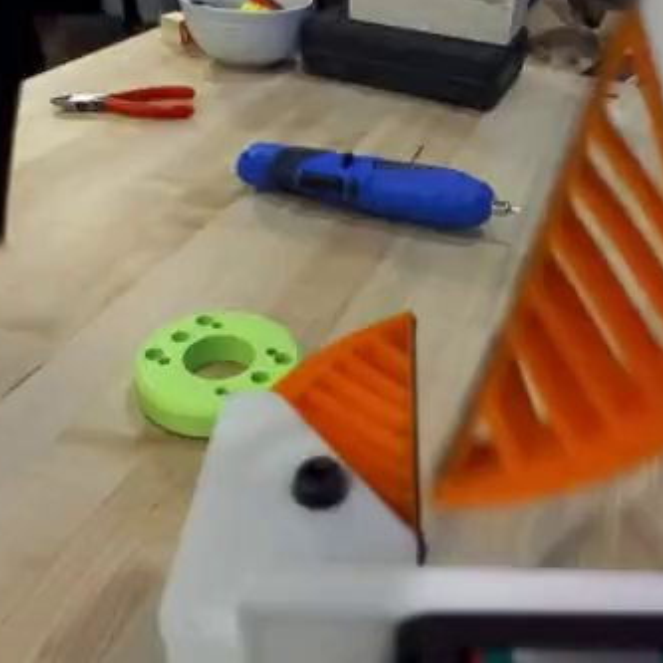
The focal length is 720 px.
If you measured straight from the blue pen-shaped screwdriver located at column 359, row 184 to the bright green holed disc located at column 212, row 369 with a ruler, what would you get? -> 20.9 cm
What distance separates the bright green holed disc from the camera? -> 41.2 cm
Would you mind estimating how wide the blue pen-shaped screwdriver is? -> 4.4 cm
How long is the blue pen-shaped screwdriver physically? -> 23.1 cm
